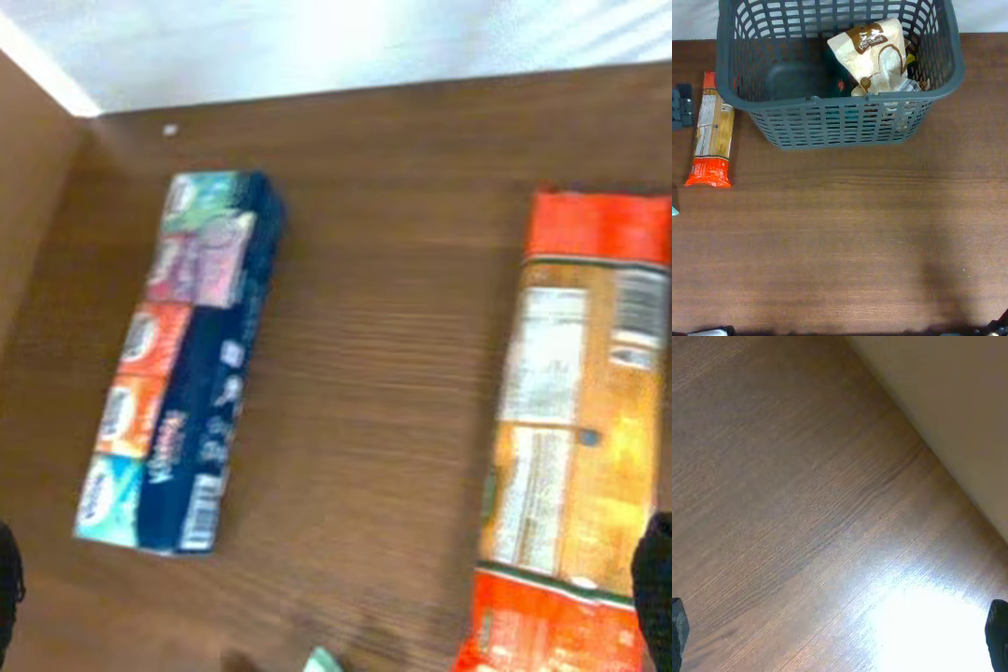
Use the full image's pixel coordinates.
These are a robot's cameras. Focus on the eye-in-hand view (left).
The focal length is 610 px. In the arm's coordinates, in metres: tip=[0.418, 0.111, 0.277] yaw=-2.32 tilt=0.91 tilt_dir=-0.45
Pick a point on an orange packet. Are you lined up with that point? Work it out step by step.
Orange packet: at (601, 448)
Going straight down, the gripper lands at: (506, 584)
Gap right in the picture ≈ 0.055 m
Gap up in the picture ≈ 0.066 m
Picture right, in the arm's axes = (cos(yaw), sin(yaw)) = (cos(-2.32), sin(-2.32)) = (-0.681, -0.732)
Picture up, in the arm's axes = (-sin(yaw), cos(yaw)) = (0.732, -0.681)
Move = gap right · picture right + gap up · picture up = 0.055 · (-0.681, -0.732) + 0.066 · (0.732, -0.681) = (0.011, -0.085) m
Goal = tip + move = (0.418, 0.111) + (0.011, -0.085) = (0.429, 0.026) m
Length of the move = √(0.011² + (-0.085)²) = 0.086 m
Lined up (within 0.02 m)? 0.086 ≥ 0.02, so no
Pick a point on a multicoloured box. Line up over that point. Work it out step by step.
Multicoloured box: at (185, 364)
Going straight down, the gripper lands at: (506, 584)
Gap right in the picture ≈ -0.186 m
Gap up in the picture ≈ 0.130 m
Picture right, in the arm's axes = (cos(yaw), sin(yaw)) = (cos(-2.32), sin(-2.32)) = (-0.681, -0.732)
Picture up, in the arm's axes = (-sin(yaw), cos(yaw)) = (0.732, -0.681)
Move = gap right · picture right + gap up · picture up = -0.186 · (-0.681, -0.732) + 0.130 · (0.732, -0.681) = (0.222, 0.048) m
Goal = tip + move = (0.418, 0.111) + (0.222, 0.048) = (0.640, 0.159) m
Length of the move = √(0.222² + 0.048²) = 0.227 m
Lined up already (within 0.02 m)? 0.227 ≥ 0.02, so no
